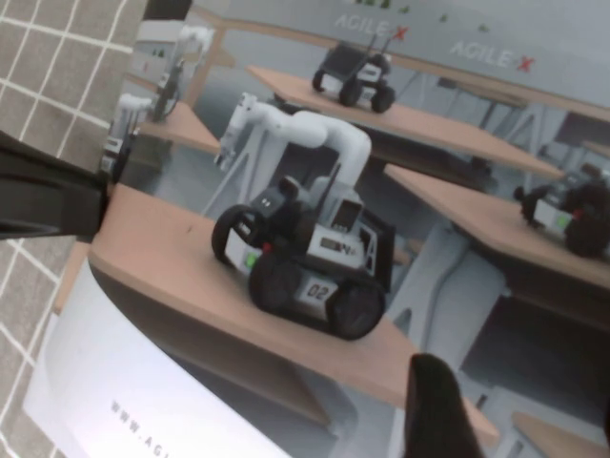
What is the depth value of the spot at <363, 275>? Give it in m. About 0.158 m
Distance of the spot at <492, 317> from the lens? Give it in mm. About 143 mm
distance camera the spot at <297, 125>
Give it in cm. About 17.7 cm
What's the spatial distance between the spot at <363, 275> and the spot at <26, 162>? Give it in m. About 0.145 m
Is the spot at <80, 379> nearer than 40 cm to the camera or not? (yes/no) Yes
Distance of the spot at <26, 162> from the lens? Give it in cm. About 22.4 cm
